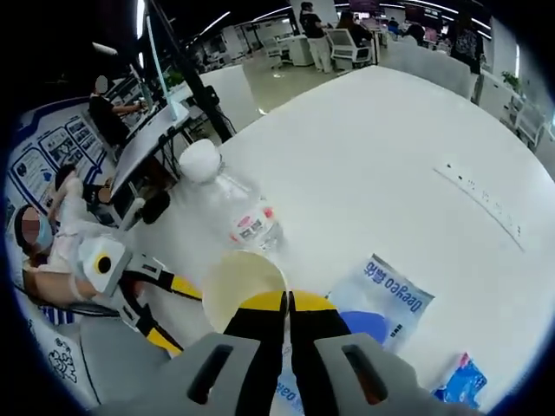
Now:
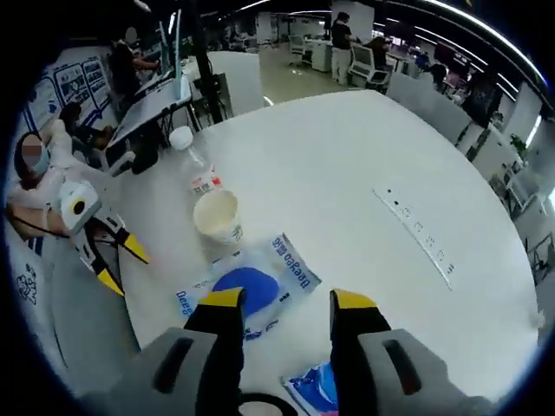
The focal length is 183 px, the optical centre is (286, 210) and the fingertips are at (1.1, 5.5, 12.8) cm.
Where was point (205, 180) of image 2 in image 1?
[254, 217]
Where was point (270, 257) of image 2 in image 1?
[368, 290]
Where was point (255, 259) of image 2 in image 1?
[349, 299]
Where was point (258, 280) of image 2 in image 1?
[362, 323]
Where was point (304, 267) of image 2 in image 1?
[413, 288]
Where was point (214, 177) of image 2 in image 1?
[265, 207]
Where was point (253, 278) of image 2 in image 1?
[355, 324]
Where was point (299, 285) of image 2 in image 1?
[409, 310]
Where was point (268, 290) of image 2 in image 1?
[375, 330]
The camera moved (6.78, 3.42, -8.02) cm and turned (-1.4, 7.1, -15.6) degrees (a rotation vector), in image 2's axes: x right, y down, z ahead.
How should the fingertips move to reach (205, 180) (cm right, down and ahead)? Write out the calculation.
Match in image 1: (254, 217)
Lens distortion: too large to triangulate
Depth ≈ 24.4 cm
Right of the camera ≈ -11.7 cm
Down from the camera ≈ -4.3 cm
From the fingertips = (right, down, depth) − fingertips = (-11.7, -4.3, 24.4) − (1.1, 5.5, 12.8) = (-12.8, -9.8, 11.6) cm
If I closed now, would that point be between the fingertips? no
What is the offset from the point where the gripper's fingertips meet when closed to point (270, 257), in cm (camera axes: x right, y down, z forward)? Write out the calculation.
Match in image 1: (368, 290)
Lens distortion: too large to triangulate
Depth ≈ 27.4 cm
Right of the camera ≈ -2.3 cm
Down from the camera ≈ 7.3 cm
From the fingertips = (right, down, depth) − fingertips = (-2.3, 7.3, 27.4) − (1.1, 5.5, 12.8) = (-3.4, 1.8, 14.6) cm
If I closed now, would that point be between the fingertips? no
